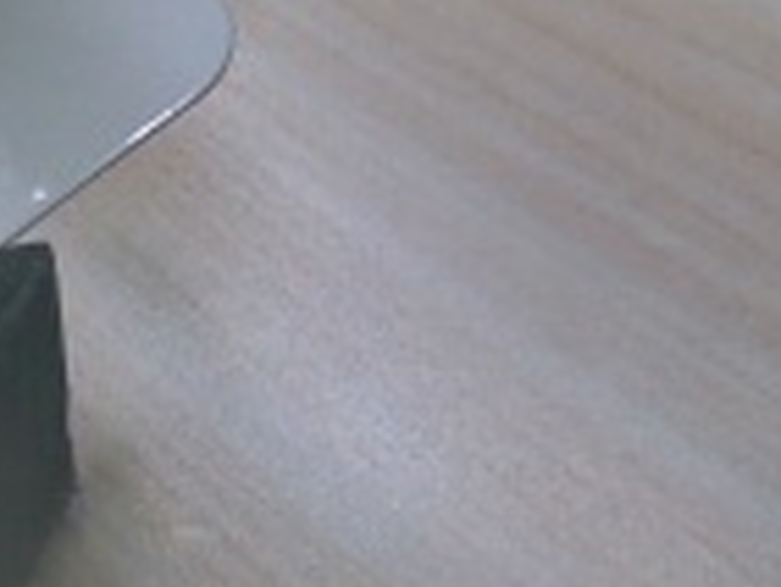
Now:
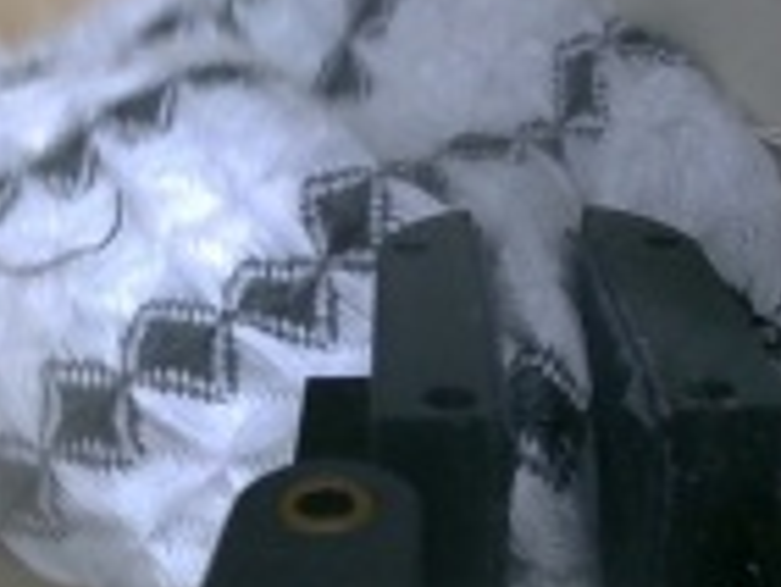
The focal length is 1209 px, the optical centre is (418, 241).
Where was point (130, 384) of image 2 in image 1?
out of view
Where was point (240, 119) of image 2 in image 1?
out of view
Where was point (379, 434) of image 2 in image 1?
on the gripper
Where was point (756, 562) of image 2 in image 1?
on the gripper
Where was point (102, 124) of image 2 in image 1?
out of view
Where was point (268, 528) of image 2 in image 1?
on the gripper
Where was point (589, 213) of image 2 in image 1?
out of view
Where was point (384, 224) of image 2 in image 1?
out of view
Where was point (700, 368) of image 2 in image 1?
on the gripper
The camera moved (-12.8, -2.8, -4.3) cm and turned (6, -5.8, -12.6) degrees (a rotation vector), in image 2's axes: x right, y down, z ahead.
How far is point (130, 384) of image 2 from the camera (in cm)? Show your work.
In image 1: out of view, so can't triangulate
Estimated depth ~ 10.2 cm
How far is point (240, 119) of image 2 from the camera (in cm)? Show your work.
In image 1: out of view, so can't triangulate
Estimated depth ~ 12.8 cm
